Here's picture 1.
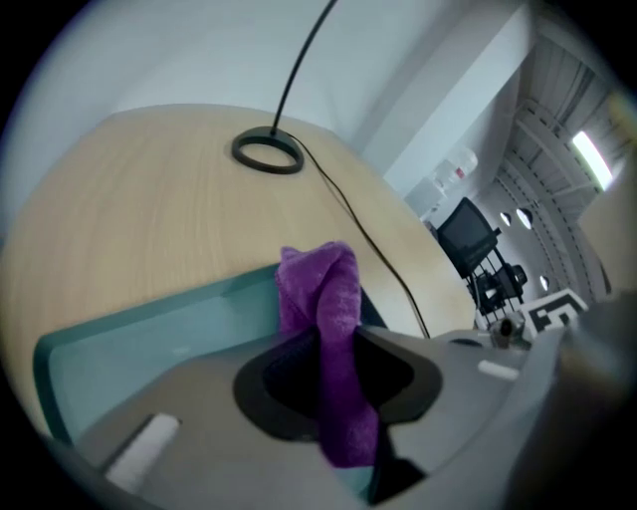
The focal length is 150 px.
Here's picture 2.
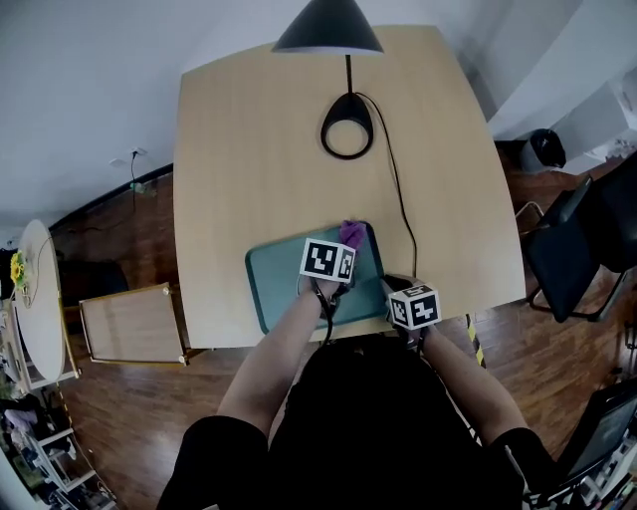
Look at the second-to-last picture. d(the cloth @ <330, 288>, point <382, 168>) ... 922 millimetres.
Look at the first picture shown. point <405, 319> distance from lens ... 180 millimetres.
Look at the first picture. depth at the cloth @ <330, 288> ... 110 millimetres.
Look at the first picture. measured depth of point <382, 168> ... 782 millimetres.
